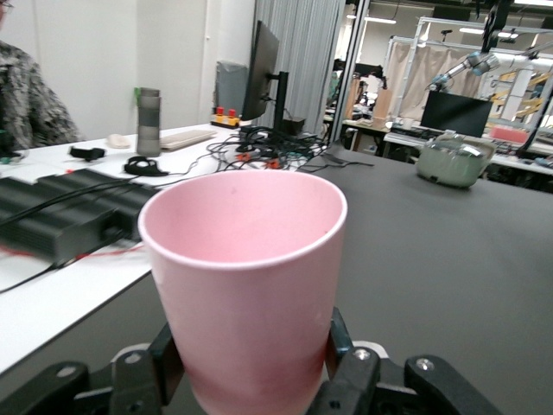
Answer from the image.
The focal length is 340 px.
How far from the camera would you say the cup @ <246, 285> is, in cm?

8.7 centimetres

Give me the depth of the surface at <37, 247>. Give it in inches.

19.0 inches

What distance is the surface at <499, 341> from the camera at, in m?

0.477 metres

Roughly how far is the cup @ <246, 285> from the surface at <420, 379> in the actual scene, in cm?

6.2 centimetres

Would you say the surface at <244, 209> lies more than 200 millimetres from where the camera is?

No

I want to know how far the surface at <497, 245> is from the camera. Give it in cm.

83.0 centimetres

